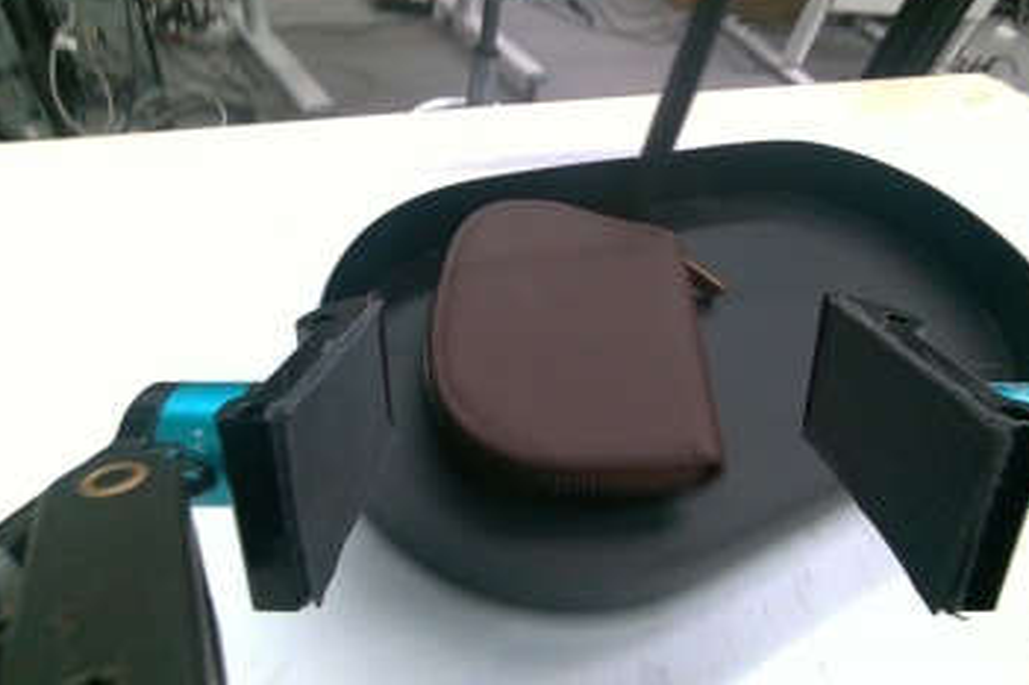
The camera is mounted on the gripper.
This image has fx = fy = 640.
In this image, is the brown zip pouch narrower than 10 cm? yes
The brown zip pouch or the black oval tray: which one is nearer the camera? the brown zip pouch
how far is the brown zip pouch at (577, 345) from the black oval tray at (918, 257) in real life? 20.7 cm
